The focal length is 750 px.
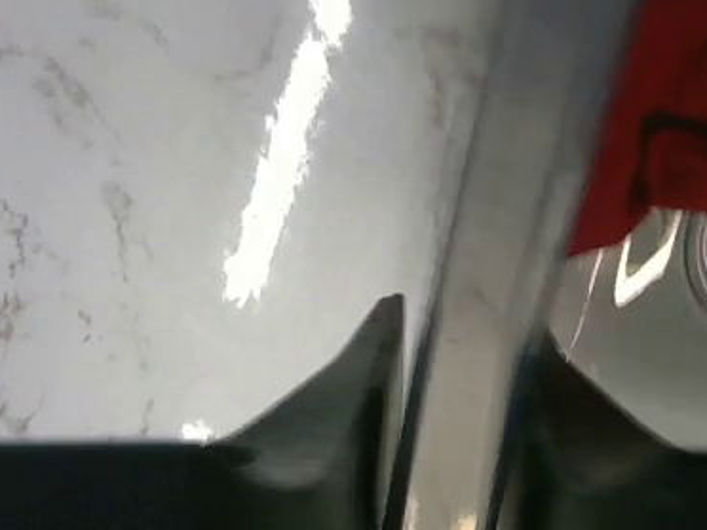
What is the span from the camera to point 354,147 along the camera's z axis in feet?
0.550

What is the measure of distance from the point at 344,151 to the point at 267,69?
0.024 m

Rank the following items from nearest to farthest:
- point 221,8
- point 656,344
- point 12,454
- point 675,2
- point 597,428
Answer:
point 12,454 → point 597,428 → point 675,2 → point 221,8 → point 656,344

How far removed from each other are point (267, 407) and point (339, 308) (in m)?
0.037

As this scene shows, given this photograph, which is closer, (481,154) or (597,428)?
(597,428)

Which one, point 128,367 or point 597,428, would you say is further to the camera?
point 128,367

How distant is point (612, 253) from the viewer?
6.59 inches

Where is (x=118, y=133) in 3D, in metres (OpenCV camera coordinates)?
(-0.052, -0.030, 0.173)

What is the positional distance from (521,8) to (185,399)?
0.132 m

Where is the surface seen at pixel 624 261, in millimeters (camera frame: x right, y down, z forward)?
(63, -1, 169)

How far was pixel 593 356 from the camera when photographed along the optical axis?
7.18 inches

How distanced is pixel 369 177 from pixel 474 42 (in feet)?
0.127

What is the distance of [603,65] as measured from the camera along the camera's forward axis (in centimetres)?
14.3

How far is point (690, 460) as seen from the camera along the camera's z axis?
32 mm

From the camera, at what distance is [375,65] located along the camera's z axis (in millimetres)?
158

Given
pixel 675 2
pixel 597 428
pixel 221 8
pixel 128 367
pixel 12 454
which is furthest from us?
pixel 128 367

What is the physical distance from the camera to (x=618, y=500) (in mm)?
38

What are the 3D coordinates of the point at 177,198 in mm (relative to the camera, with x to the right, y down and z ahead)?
(-40, -16, 179)

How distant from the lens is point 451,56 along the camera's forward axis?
15.5cm

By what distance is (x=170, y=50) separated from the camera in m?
0.163

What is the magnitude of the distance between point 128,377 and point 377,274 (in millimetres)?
73

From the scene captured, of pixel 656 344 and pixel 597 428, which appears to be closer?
pixel 597 428

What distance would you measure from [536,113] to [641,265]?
0.046 m
